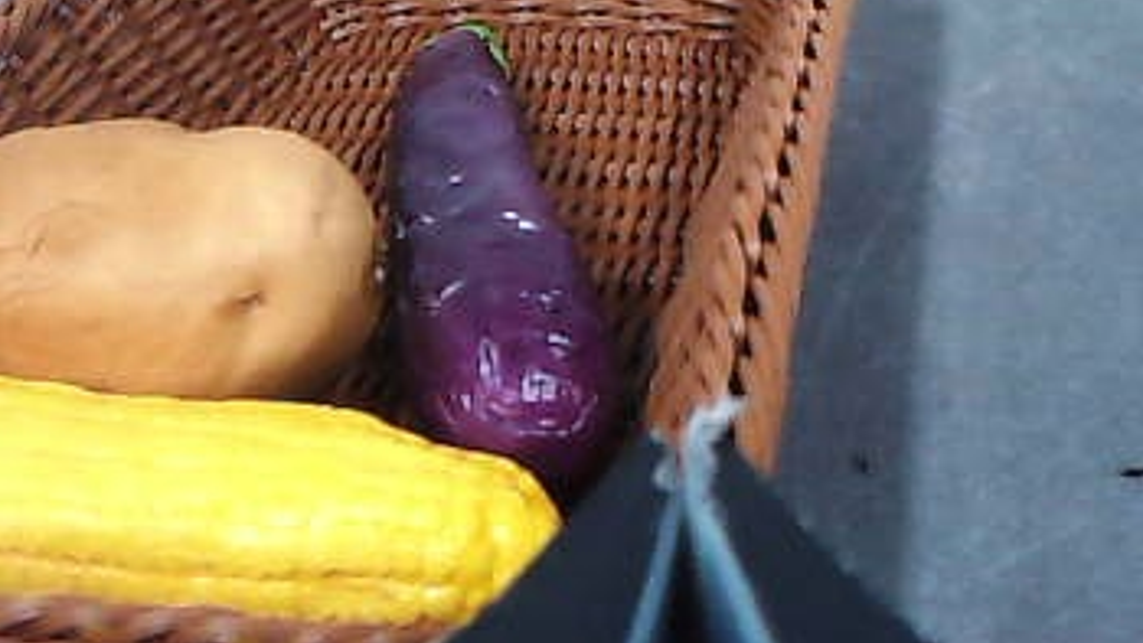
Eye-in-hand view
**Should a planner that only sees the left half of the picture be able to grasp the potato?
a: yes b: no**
a

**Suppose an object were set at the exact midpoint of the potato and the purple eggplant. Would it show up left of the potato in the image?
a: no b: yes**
a

